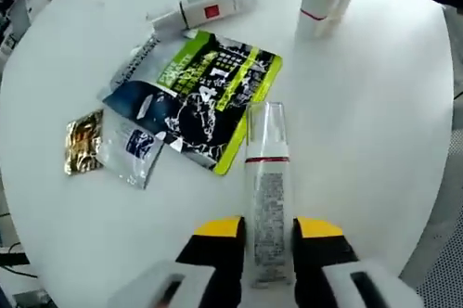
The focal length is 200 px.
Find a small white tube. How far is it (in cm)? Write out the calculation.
Location: (268, 195)
Opposite edges: (246, 194), (291, 194)
Apparent size = 291 - 246 = 45 px
Real size: about 2.5 cm
Depth = focal length * real size / apparent size = 200 * 2.5 / 45 = 11.1 cm
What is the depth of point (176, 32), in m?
0.183
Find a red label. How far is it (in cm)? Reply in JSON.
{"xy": [211, 10], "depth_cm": 17.6}
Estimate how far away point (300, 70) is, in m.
0.177
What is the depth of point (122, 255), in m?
0.119
